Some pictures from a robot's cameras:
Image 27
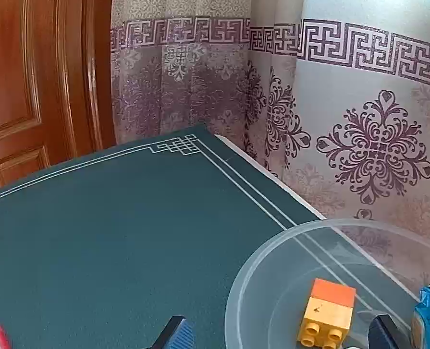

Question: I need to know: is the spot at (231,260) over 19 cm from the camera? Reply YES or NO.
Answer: YES

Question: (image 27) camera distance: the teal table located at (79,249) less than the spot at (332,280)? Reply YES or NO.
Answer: NO

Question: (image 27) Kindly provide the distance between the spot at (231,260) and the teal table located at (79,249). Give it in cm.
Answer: 15.8

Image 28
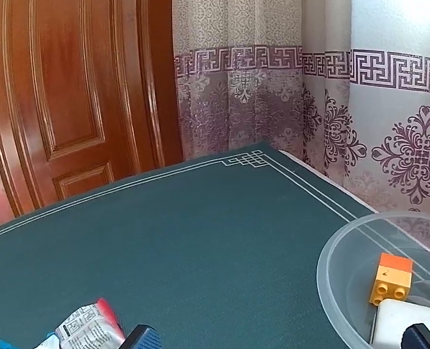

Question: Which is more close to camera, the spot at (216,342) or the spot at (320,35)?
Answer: spot at (216,342)

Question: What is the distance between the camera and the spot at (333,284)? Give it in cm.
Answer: 21.4

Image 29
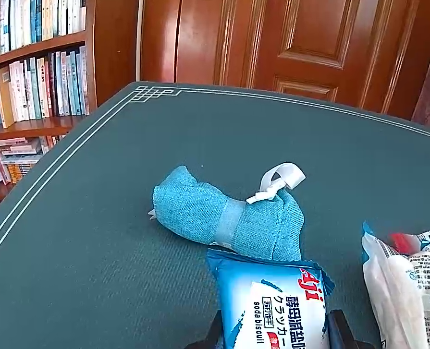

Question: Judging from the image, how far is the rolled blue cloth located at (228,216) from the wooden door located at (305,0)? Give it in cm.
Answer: 74.2

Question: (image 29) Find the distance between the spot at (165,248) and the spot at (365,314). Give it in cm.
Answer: 14.6

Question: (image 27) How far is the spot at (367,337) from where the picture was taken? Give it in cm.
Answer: 17.1

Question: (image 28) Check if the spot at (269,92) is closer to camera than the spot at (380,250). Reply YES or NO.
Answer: NO

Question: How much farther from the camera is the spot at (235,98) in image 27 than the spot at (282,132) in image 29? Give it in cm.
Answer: 16.9

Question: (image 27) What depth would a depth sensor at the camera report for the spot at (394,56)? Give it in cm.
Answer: 26.0

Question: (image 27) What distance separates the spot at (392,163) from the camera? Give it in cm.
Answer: 30.7

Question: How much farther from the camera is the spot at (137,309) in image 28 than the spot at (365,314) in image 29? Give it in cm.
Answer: 9.9

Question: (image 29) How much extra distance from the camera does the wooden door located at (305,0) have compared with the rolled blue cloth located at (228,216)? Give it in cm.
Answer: 49.4

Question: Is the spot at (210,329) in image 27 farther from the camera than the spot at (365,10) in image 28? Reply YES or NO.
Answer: NO

